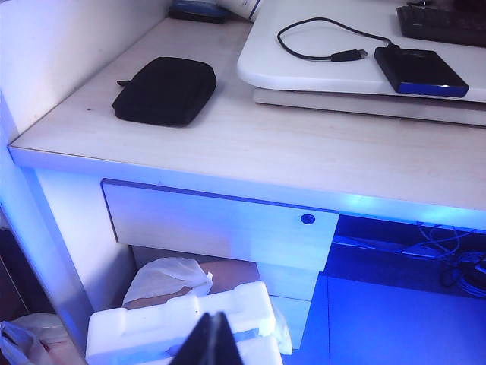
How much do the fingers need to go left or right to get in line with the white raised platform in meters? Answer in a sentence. The horizontal offset in the image from the tool tip to the white raised platform is 0.092 m right.
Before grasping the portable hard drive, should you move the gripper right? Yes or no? yes
